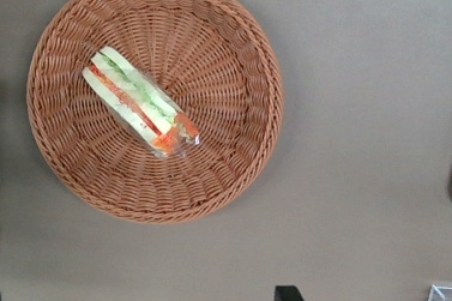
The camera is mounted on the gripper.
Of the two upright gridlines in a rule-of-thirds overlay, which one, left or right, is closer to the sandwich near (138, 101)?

left

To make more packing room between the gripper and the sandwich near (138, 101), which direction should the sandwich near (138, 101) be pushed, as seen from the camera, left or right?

left

